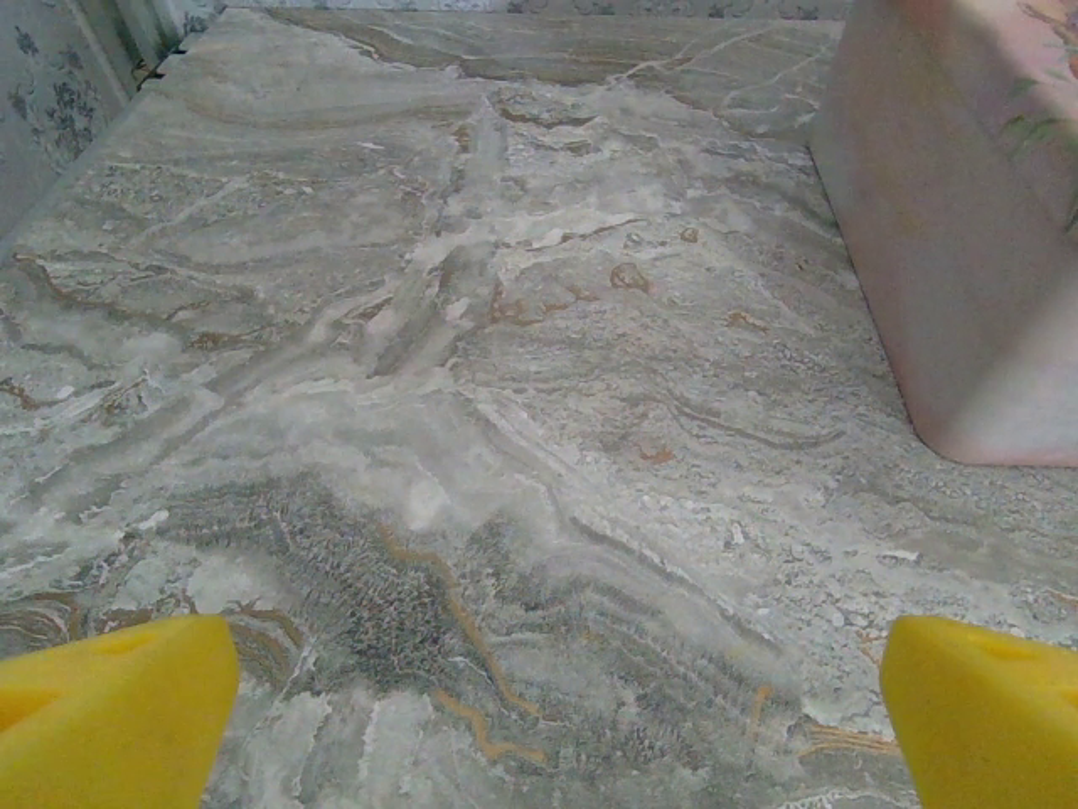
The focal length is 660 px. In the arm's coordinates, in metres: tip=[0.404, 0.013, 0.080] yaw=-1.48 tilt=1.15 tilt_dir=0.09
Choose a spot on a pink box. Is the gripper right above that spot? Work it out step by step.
Pink box: at (945, 130)
Spot straight below the gripper: (557, 759)
Gap right in the image ≈ 0.105 m
Gap up in the image ≈ 0.136 m
Image right, in the arm's axes = (cos(yaw), sin(yaw)) = (cos(-1.48), sin(-1.48)) = (0.091, -0.996)
Image up, in the arm's axes = (-sin(yaw), cos(yaw)) = (0.996, 0.091)
Move = gap right × image right + gap up × image up = 0.105 × (0.091, -0.996) + 0.136 × (0.996, 0.091) = (0.145, -0.092) m
New position = tip + move = (0.404, 0.013) + (0.145, -0.092) = (0.549, -0.079) m
Length of the move = √(0.145² + (-0.092)²) = 0.172 m
Lined up (within 0.02 m)? 0.172 ≥ 0.02, so no
